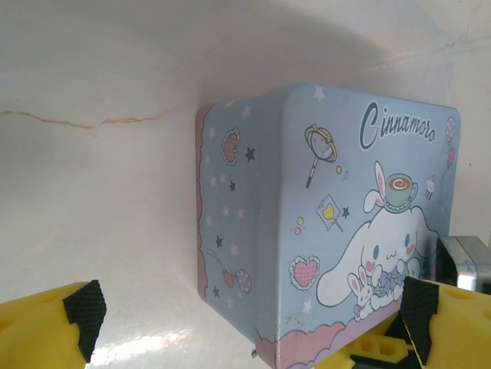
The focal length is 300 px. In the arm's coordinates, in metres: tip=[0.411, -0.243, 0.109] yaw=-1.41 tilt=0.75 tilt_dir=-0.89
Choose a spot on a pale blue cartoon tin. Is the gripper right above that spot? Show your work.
Pale blue cartoon tin: pixel (326, 182)
Spot straight below the gripper: (147, 236)
Error right in the image ≈ 0.052 m
Error up in the image ≈ 0.031 m
Image right, in the arm's axes = (cos(yaw), sin(yaw)) = (cos(-1.41), sin(-1.41)) = (0.160, -0.987)
Image up, in the arm's axes = (-sin(yaw), cos(yaw)) = (0.987, 0.160)
Move = error right × image right + error up × image up = 0.052 × (0.160, -0.987) + 0.031 × (0.987, 0.160) = (0.039, -0.046) m
New position = tip + move = (0.411, -0.243) + (0.039, -0.046) = (0.450, -0.289) m
Length of the move = √(0.039² + (-0.046)²) = 0.060 m
Lined up (within 0.02 m)? 0.060 ≥ 0.02, so no
